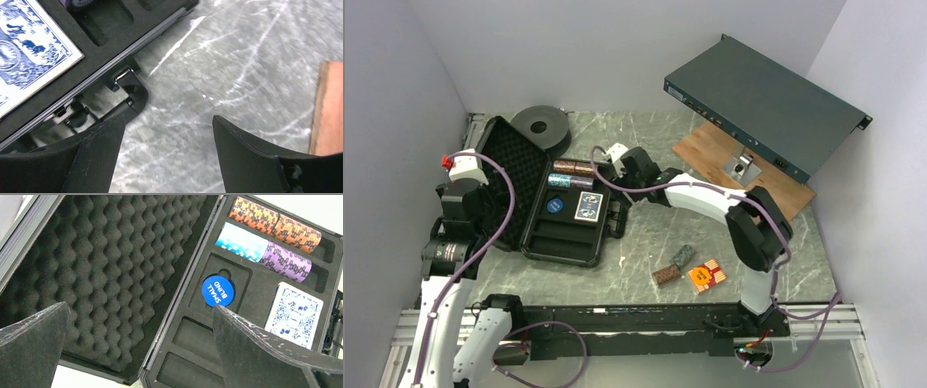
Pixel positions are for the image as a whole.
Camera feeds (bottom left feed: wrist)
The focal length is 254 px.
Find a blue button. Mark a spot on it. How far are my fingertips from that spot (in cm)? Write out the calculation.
Where the fingertips would meet: pixel (139, 309), depth ~ 14.9 cm
Blue button: pixel (217, 291), depth ~ 37.3 cm
Ahead = object depth - fingertip depth = 37.3 - 14.9 = 22.4 cm
Right of the fingertips ~ 10.6 cm
Down from the fingertips ~ 0.0 cm
Straight-line distance = sqrt(ahead**2 + right**2 + down**2) = sqrt(22.4**2 + 10.6**2 + 0.0**2) = 24.8 cm
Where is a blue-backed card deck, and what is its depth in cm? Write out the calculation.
Pixel: (295, 313)
Edge pixels: (271, 307), (317, 323)
Span in the image = sqrt((317 - 271)**2 + (323 - 307)**2) = 49 px
Physical span ~ 6.8 cm
Depth = focal length * physical span / span in the image = 254 * 6.8 / 49 = 35.2 cm
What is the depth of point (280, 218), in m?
0.373
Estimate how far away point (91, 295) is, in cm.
26.2
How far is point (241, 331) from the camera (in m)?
0.102
